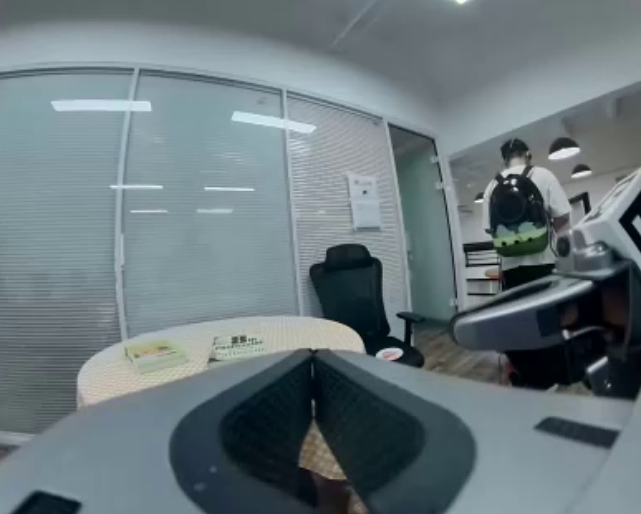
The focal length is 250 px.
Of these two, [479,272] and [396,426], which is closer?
[396,426]

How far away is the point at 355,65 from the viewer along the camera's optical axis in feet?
7.03

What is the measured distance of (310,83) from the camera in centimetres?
184.5

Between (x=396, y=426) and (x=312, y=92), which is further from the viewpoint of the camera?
(x=312, y=92)

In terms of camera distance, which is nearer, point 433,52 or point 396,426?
point 396,426

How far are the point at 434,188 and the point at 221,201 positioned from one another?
8.046 ft

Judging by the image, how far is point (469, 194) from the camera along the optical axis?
305.9 centimetres

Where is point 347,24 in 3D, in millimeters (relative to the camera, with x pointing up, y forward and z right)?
(2268, 1851, 302)

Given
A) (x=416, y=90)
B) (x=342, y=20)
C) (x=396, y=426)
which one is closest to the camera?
(x=396, y=426)

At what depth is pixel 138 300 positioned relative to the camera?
119.3 centimetres

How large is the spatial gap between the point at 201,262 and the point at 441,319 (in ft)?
8.66

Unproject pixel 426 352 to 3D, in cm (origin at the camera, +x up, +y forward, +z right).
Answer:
(-91.0, 224.8, 99.9)

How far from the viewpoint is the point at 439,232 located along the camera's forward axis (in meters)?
2.79

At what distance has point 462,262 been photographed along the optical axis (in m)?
2.72

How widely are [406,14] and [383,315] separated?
2851 millimetres

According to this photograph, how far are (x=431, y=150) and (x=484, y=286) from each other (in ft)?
5.71

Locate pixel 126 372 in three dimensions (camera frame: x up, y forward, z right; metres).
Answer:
(-0.364, 0.606, -0.571)

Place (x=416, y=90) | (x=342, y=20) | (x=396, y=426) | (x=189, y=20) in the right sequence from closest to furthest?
(x=396, y=426) < (x=189, y=20) < (x=342, y=20) < (x=416, y=90)

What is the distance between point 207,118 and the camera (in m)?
1.41

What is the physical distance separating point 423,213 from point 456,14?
2.25 meters

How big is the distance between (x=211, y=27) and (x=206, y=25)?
0.04 meters

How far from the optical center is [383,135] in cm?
226.3

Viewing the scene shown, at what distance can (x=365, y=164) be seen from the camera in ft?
6.89
